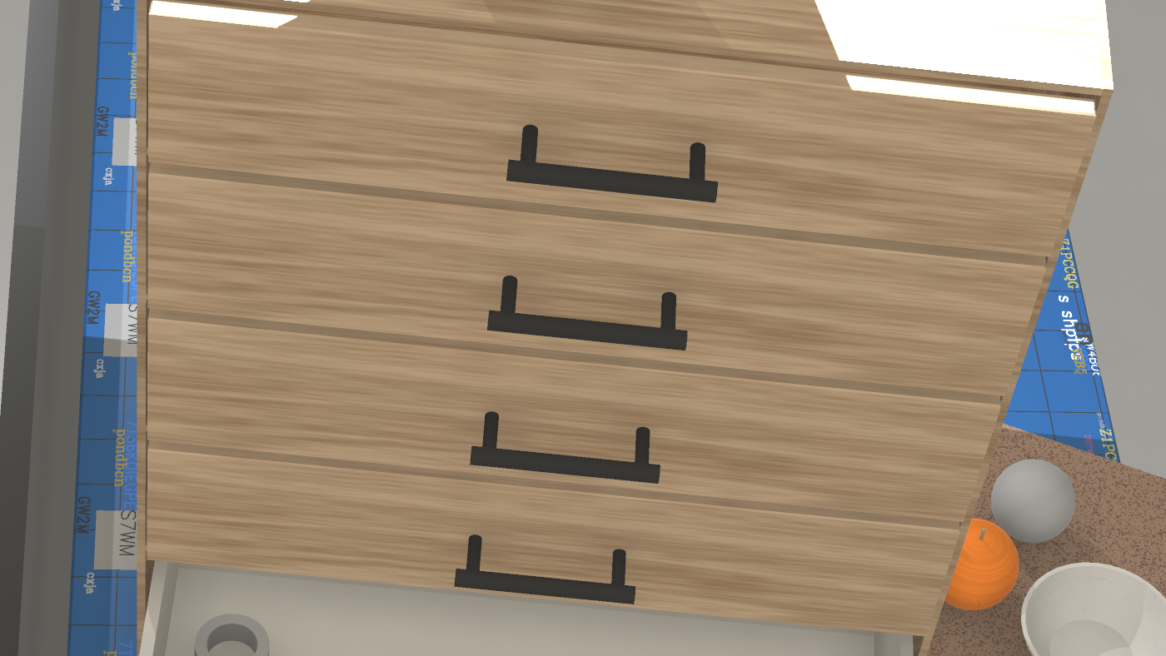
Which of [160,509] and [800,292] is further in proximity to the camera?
[160,509]

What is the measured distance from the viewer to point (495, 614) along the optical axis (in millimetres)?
2038

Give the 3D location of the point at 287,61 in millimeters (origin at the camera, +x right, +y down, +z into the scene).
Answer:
(-148, -134, 1574)

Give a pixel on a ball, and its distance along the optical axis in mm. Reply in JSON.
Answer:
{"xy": [1033, 500], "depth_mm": 2094}

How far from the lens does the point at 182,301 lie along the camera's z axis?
171.5 cm

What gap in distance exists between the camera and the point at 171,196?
165.2 cm

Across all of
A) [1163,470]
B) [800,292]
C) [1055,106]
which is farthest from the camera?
[1163,470]

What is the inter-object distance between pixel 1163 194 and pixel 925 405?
1.604 metres

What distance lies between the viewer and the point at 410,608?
2034 millimetres

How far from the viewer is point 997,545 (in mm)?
2060

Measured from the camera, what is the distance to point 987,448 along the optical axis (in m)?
1.781

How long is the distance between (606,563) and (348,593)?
9.14 inches

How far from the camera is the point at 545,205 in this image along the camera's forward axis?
1656 millimetres

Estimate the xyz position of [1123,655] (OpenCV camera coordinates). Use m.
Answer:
(0.358, 0.217, 2.076)

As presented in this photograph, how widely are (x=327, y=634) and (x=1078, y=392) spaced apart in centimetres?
58.0

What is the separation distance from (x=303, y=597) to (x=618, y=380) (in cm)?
37.5

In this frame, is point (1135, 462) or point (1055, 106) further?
point (1135, 462)

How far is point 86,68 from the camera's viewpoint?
273.7 cm
